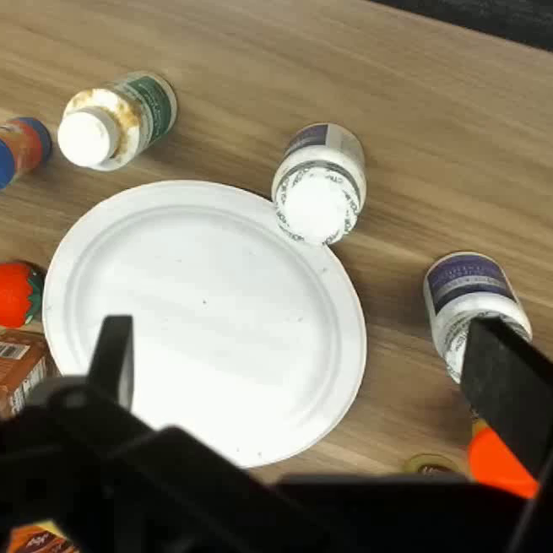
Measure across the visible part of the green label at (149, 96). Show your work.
Actual size ≈ 3.2 cm
Edges: (141, 77), (164, 132)
Size in the image = √((164 - 141)² + (132 - 77)²) = 60 px
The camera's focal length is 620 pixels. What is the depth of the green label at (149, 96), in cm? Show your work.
Distance from the camera = focal length · actual size / size in the image = 620 · 3.2 / 60 = 33.1 cm
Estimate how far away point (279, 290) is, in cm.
40.2
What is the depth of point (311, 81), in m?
0.348
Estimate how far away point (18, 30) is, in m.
0.379
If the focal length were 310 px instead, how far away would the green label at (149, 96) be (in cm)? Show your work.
Distance from the camera = focal length · actual size / size in the image = 310 · 3.2 / 60 = 16.5 cm
